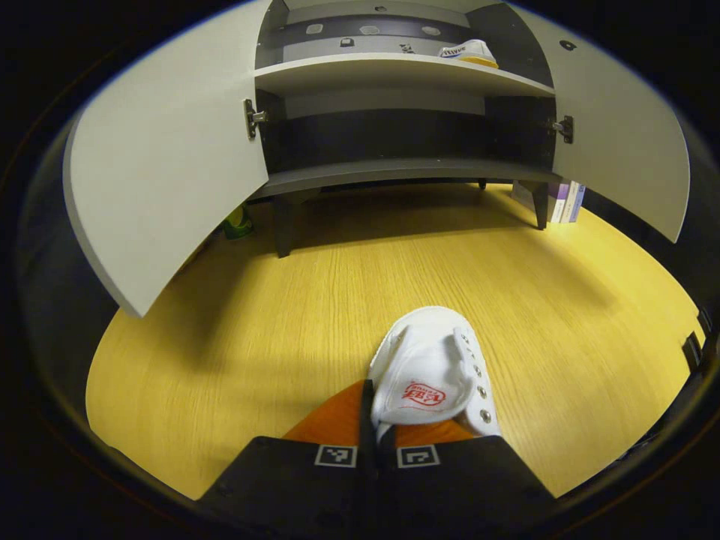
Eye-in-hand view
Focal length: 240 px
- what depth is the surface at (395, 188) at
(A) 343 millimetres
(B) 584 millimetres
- (B)
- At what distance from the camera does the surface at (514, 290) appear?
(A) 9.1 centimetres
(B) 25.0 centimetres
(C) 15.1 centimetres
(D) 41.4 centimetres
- (B)
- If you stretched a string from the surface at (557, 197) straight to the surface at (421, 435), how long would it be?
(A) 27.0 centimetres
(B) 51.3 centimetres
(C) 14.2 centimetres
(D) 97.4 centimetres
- (B)
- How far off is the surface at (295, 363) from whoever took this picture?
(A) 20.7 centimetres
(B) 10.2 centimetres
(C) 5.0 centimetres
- (A)
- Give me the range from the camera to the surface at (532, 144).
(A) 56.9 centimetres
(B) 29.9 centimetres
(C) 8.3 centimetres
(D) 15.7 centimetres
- (B)
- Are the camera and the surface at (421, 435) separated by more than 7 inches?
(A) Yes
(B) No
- (B)
